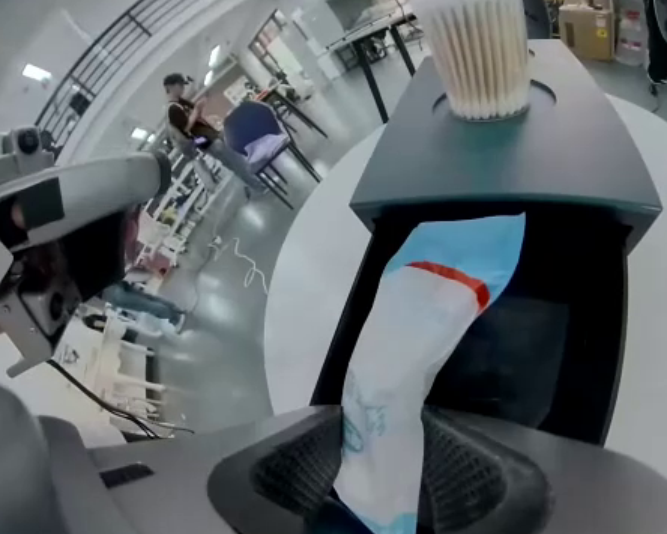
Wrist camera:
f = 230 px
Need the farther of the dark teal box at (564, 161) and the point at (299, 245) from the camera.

point at (299, 245)

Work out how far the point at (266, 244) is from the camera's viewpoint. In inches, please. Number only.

76

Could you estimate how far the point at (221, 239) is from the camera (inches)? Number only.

109

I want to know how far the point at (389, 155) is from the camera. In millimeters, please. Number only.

138

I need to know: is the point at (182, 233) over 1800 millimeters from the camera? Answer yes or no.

yes

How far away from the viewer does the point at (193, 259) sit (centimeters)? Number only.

326

